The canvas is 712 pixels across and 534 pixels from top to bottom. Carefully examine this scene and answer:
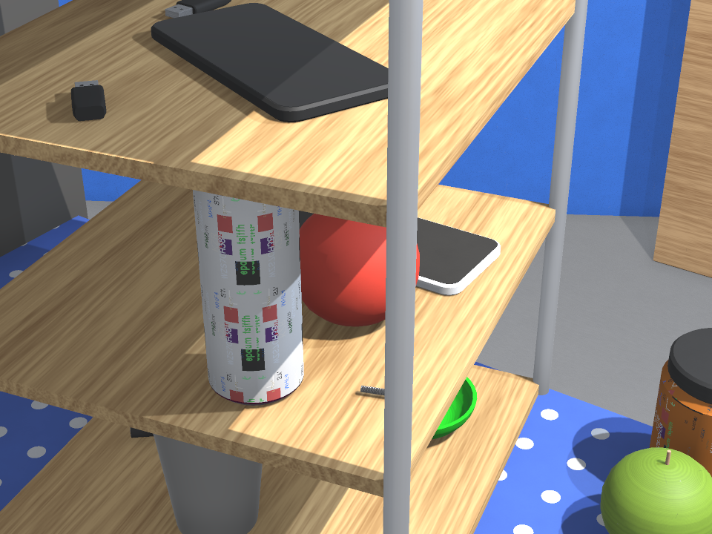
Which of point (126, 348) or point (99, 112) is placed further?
point (126, 348)

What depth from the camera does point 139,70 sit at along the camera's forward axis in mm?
639

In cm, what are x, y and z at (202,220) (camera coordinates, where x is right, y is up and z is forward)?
(-7.6, 2.3, 57.9)

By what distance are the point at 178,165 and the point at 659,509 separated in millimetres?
377

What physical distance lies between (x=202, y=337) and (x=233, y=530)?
145 mm

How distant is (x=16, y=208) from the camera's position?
3.601ft

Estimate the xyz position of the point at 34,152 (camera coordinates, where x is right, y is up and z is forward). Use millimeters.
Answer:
(-156, 55, 562)

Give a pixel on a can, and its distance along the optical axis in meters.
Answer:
(250, 297), 0.591 meters

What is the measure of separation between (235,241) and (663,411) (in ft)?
1.153

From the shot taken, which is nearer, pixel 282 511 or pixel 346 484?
pixel 346 484

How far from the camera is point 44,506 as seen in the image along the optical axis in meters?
0.787

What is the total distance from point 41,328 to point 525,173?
8.060 ft

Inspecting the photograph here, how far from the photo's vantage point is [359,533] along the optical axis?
0.764 meters

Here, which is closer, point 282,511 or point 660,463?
point 660,463

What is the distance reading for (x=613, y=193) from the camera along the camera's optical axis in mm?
3067

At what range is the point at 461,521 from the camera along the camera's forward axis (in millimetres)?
773

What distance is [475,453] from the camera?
83.4cm

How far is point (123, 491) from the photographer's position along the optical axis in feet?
2.625
